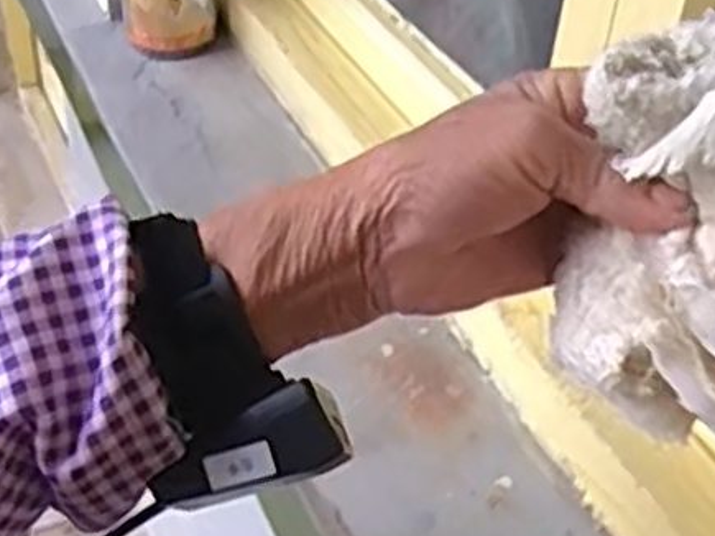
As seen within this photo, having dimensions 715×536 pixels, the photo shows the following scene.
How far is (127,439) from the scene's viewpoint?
1.144 feet

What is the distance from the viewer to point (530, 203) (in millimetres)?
363

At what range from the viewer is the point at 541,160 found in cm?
35.1

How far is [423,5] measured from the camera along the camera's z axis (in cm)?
78.7

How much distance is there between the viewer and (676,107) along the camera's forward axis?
0.33m

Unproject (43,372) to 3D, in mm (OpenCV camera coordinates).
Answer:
(-103, 34, 341)

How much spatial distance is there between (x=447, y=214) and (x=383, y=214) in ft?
0.07

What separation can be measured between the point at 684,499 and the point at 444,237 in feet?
0.83

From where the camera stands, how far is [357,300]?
1.253 feet

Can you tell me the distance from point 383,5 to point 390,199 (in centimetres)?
49.2

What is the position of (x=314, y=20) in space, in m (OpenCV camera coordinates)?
(-0.036, -0.204, 0.851)

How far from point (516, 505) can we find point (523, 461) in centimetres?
2.9

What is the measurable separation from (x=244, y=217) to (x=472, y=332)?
33.2 cm

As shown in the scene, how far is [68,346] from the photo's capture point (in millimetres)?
349

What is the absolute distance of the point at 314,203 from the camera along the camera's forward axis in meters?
0.37

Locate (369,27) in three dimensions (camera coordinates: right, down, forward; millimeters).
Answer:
(8, -189, 814)

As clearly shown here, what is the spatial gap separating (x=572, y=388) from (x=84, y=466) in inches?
12.58

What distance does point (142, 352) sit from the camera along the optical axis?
34.2 cm
